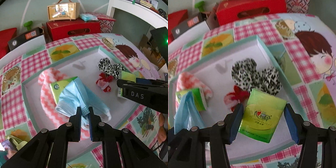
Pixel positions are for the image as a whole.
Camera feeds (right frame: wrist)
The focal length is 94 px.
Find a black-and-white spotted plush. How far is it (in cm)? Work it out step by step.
Position in the image: (256, 76)
Endpoints: (231, 68), (281, 87)
Size in pixels = sqrt((281 - 231)^2 + (87 - 68)^2) = 53 px
Physical size: about 9.0 cm
Depth = focal length * physical size / size in pixels = 94 * 9.0 / 53 = 16.0 cm
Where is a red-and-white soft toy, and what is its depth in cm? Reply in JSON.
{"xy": [236, 96], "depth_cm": 15.6}
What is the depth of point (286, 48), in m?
0.221
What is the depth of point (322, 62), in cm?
19.2
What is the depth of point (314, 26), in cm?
24.9
